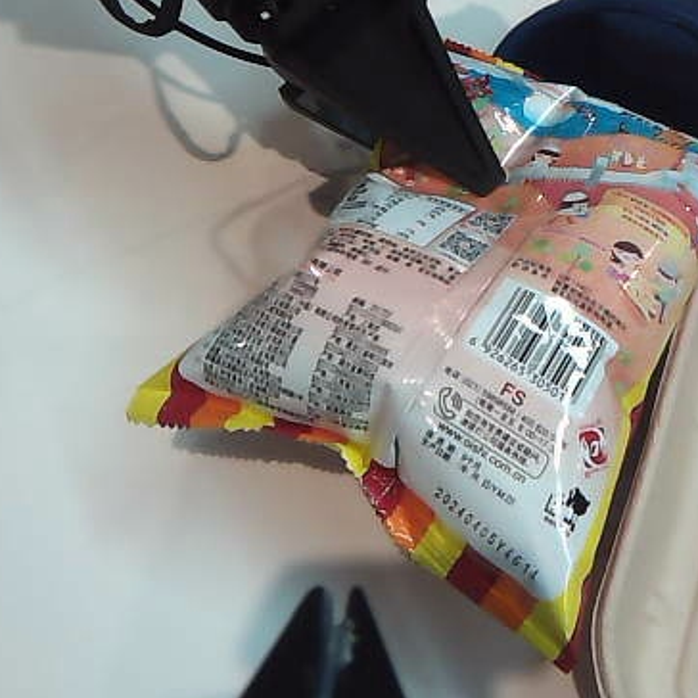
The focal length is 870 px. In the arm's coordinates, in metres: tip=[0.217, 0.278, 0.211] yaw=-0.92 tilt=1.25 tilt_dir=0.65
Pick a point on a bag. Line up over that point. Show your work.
Bag: pixel (497, 334)
Spot straight below the gripper: below the image
Error right in the image ≈ 0.028 m
Error up in the image ≈ 0.099 m
Image right, in the arm's axes = (cos(yaw), sin(yaw)) = (cos(-0.92), sin(-0.92)) = (0.606, -0.796)
Image up, in the arm's axes = (-sin(yaw), cos(yaw)) = (0.796, 0.606)
Move = error right × image right + error up × image up = 0.028 × (0.606, -0.796) + 0.099 × (0.796, 0.606) = (0.096, 0.038) m
Target = tip + move = (0.217, 0.278) + (0.096, 0.038) = (0.313, 0.316) m
Distance to move = √(0.096² + 0.038²) = 0.103 m
Lined up already (within 0.02 m)? 0.103 ≥ 0.02, so no
